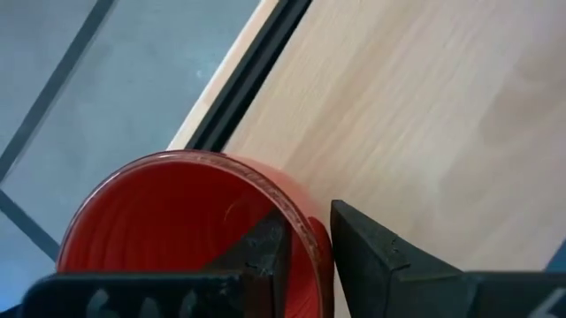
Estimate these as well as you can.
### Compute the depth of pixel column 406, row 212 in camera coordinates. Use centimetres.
16.8 cm

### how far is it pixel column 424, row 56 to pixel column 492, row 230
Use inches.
4.2 in

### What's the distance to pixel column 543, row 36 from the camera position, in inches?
6.2 in

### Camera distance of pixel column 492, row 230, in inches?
6.3 in

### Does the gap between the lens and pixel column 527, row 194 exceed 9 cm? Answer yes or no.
Yes

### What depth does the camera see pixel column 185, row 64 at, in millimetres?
856 mm

